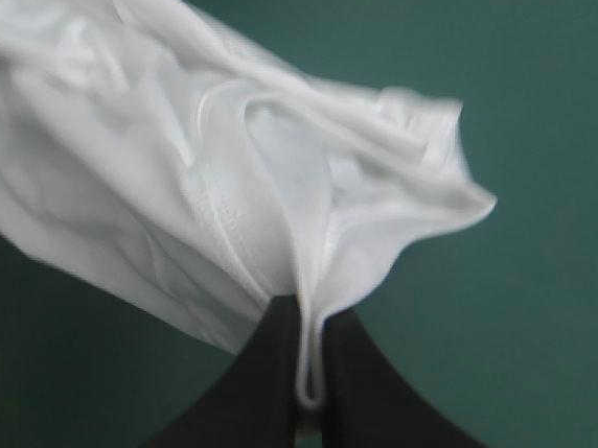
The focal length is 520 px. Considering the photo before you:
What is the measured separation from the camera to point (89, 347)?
35.6 cm

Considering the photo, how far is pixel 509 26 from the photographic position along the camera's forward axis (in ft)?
1.247

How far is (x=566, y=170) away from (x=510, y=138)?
0.045m

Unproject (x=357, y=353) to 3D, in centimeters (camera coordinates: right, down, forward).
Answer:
(1.0, 2.3, 9.4)

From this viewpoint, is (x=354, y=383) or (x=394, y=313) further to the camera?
(x=394, y=313)

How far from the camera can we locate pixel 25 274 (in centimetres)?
36.0

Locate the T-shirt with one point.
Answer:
(181, 182)

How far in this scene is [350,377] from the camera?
86mm

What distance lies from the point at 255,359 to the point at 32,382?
322 mm

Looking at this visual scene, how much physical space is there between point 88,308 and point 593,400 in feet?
1.142

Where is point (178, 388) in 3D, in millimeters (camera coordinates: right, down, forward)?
(-81, 110, 354)

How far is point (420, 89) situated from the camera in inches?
14.84

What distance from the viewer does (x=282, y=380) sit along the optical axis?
0.085 metres

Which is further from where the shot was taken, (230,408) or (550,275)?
(550,275)

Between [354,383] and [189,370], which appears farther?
[189,370]

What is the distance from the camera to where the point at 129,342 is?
1.170 ft

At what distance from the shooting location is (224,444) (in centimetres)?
6.6
